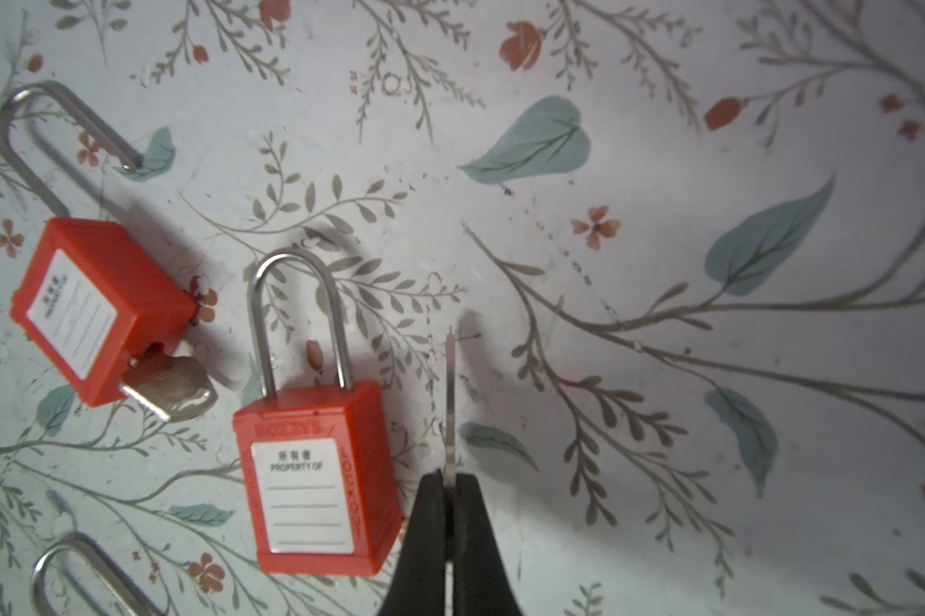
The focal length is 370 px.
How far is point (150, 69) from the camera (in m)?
0.127
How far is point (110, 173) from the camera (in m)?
0.134
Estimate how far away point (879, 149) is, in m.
0.084
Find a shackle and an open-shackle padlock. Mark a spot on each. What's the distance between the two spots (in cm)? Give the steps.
Shackle: at (52, 89), depth ≈ 13.3 cm
Open-shackle padlock: at (313, 436), depth ≈ 10.1 cm
Difference across the image ≈ 14.9 cm
Depth difference = 13.3 − 10.1 = 3.2 cm
Straight-line distance = √(difference across the image² + depth difference²) = √(14.9² + 3.2²) = 15.2 cm
